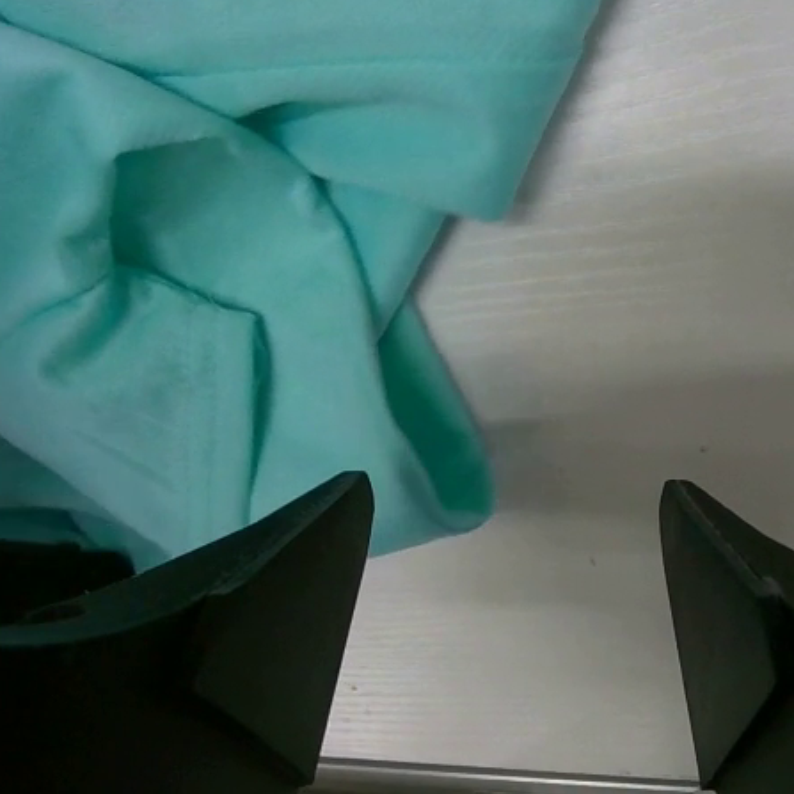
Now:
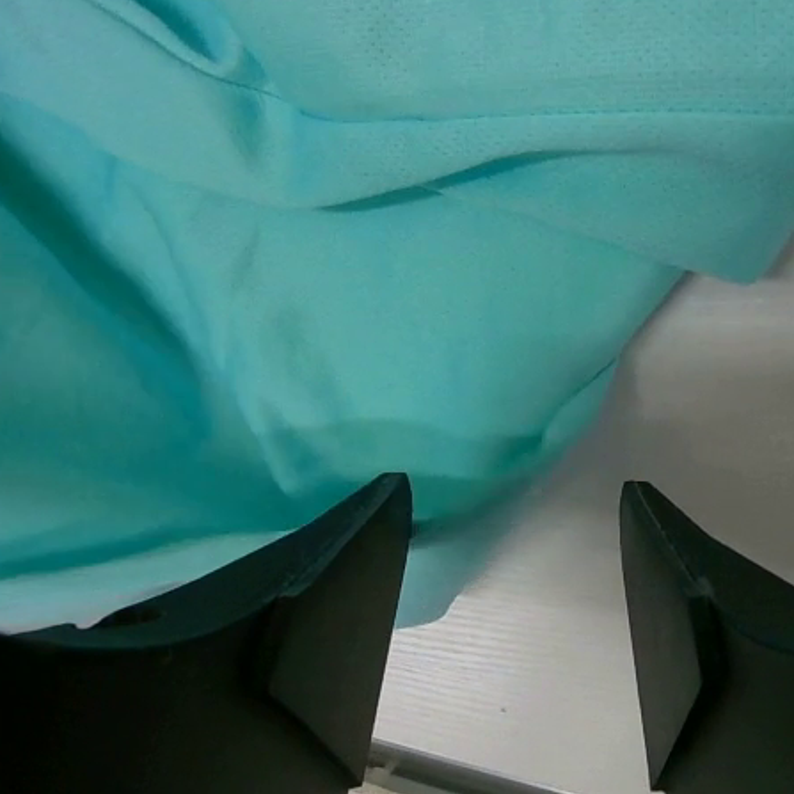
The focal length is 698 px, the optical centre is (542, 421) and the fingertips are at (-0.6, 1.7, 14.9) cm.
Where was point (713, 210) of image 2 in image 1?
[451, 157]
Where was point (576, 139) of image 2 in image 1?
[320, 90]
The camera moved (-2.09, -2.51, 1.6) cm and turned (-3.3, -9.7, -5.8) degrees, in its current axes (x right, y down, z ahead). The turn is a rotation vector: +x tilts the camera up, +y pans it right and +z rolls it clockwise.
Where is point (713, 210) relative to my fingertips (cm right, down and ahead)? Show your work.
Same point in image 1: (451, 157)
Lens distortion: small
Without the rotation = (451, 157) rotated by (3.3, 9.7, 5.8) degrees = (598, 109)
Parallax in x = 598 - 713 = -115 px
Pixels from centre = 598 - 542 = 56 px
Depth = (focal length * move right - pixels from centre * move ahead) / parallax = (698 * (-2.09) - 56 * 1.6) / (-115) = (-1458.82 - 89.6) / (-115) = -1548.42 / (-115) = 13.5 cm
Right of the camera = (x - centre x) * depth / focal length = (713 - 542) * 13.5 / 698 = 3.3 cm
Down from the camera = (y - centre y) * depth / focal length = (210 - 421) * 13.5 / 698 = -4.1 cm
Offset = (right, down, depth) - fingertips = (3.3, -4.1, 13.5) - (-0.6, 1.7, 14.9) = (3.9, -5.8, -1.4) cm
Is that point where the fingertips would close? no
